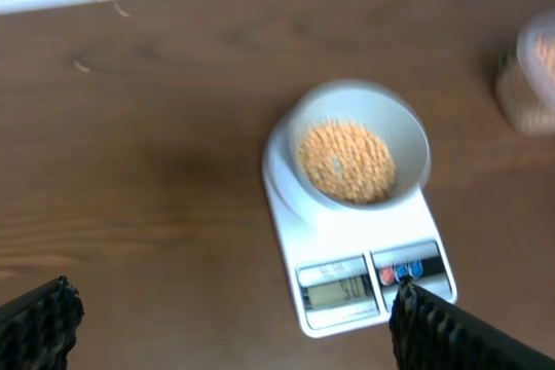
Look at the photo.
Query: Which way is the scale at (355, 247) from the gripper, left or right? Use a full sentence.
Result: The lateral correction needed for the scale is to the right.
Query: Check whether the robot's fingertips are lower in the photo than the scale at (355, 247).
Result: Yep.
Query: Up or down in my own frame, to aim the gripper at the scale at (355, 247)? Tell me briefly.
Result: Shift down.
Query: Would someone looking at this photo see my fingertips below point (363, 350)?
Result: Nope.
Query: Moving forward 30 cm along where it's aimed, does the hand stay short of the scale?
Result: nope
